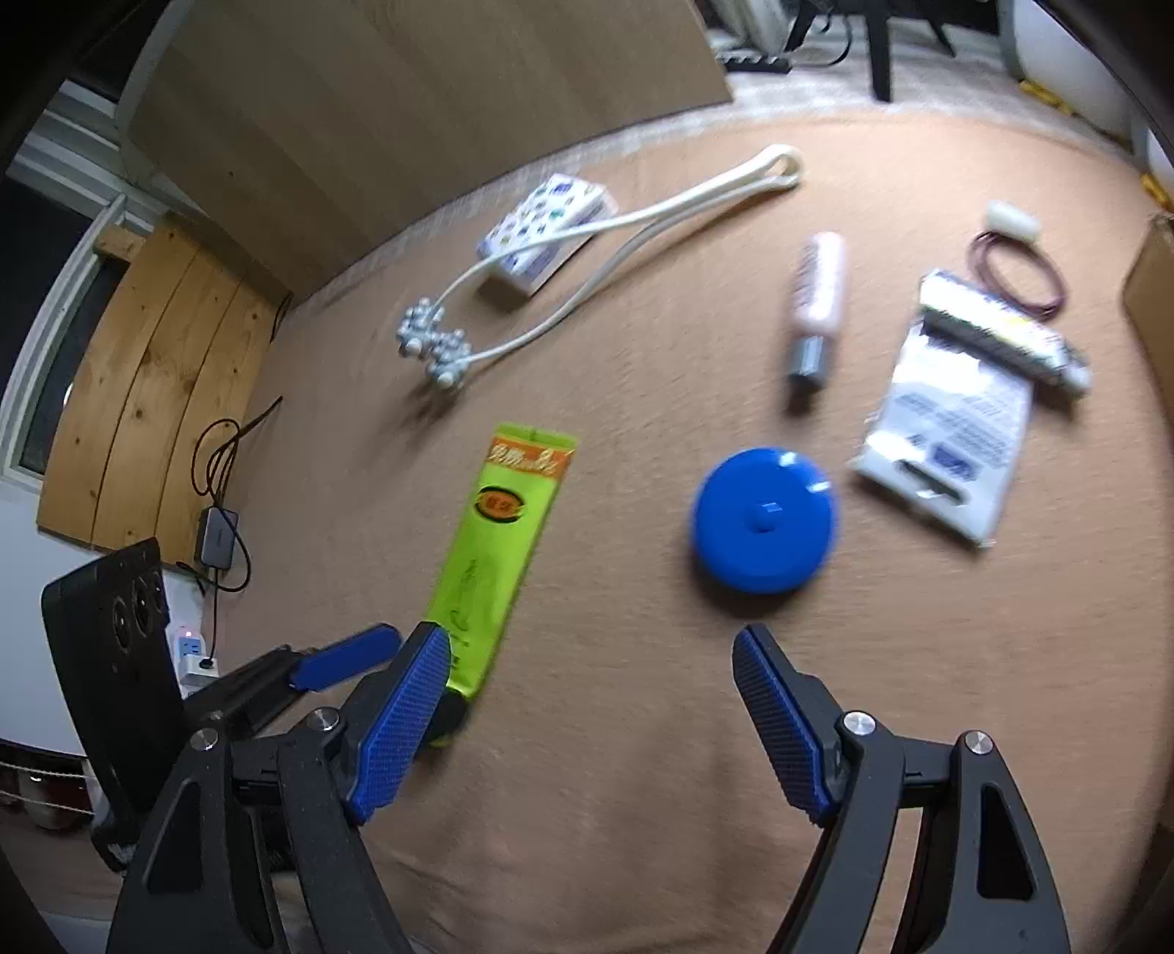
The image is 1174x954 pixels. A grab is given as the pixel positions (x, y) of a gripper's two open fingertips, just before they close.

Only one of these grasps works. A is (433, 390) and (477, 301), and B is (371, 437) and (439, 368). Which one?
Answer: A

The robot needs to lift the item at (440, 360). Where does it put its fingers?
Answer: [[412, 380], [501, 303]]

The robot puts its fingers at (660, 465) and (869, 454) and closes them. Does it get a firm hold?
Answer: No

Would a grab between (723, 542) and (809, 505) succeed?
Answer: No

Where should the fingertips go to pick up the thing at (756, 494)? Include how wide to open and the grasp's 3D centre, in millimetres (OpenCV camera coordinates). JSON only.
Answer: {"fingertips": [[676, 565], [854, 481]], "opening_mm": 73, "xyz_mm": [62, 6, 151]}

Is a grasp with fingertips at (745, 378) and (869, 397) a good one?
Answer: Yes

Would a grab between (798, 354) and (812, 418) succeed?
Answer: No

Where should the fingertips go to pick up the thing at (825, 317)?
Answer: [[772, 308], [867, 324]]

